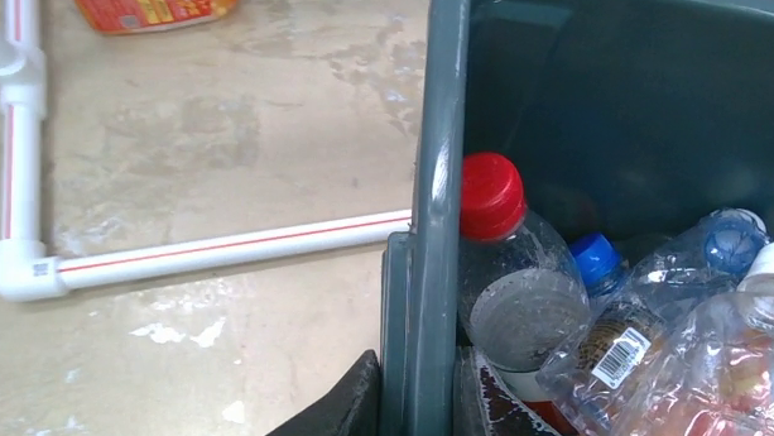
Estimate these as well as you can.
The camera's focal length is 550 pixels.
To shove the bin at <677, 96> toward the middle of the image, which side of it do you press on, left or right?
A: left
B: right
Answer:
B: right
Which side of the bottle at <732, 406> would you tap to send it away from the middle of the picture, left or right?
A: left
B: right
Answer:
A: left
